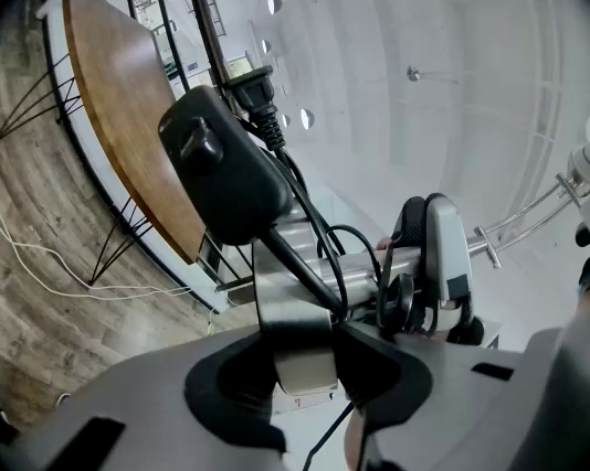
How far is the point at (364, 127) to the point at (344, 107)?
(A) 0.97 m
(B) 0.54 m
(C) 1.72 m
(D) 0.30 m
Answer: (A) 0.97 m
How far is the point at (407, 122) to the point at (337, 115)?
(A) 2.57 m
(B) 1.30 m
Answer: (A) 2.57 m
How far is the point at (422, 180) to the point at (402, 110)?
(A) 0.56 m
(B) 0.90 m
(C) 1.43 m
(D) 0.35 m
Answer: (C) 1.43 m
Is the separation between the point at (364, 127) and the camera under 2 m?
(A) Yes
(B) No
Answer: (B) No
